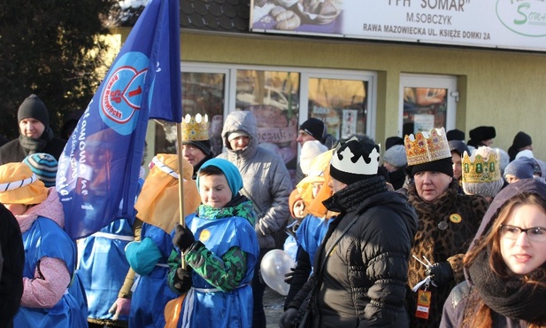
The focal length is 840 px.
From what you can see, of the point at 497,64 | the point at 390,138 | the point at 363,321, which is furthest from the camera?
the point at 497,64

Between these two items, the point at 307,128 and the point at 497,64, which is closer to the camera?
the point at 307,128

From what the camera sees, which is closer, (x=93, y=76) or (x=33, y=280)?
(x=33, y=280)

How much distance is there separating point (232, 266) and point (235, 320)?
1.20 ft

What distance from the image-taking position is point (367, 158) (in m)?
4.42

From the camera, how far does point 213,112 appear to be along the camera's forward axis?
10.3m

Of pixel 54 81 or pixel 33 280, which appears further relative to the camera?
pixel 54 81

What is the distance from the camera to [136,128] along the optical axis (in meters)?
4.89

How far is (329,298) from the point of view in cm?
433

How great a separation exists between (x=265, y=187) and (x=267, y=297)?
7.93 ft

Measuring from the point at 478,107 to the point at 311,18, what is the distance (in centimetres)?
338

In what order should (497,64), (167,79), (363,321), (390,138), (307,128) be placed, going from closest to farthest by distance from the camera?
(363,321) < (167,79) < (307,128) < (390,138) < (497,64)

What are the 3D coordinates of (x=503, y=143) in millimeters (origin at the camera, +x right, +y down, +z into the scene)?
(3294, -298, 12094)

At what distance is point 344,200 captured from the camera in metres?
4.35

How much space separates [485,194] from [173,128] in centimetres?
461

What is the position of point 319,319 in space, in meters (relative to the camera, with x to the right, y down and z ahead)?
(0.24, 0.81, 4.38)

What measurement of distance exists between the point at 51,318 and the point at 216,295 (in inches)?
41.3

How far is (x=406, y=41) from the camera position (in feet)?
33.8

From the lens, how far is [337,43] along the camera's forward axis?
10734 millimetres

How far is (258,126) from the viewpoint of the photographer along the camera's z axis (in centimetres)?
1050

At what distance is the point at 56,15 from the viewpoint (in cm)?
882

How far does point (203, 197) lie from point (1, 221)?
1870 millimetres

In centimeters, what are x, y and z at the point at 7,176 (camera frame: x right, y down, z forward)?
(-144, 7, 458)
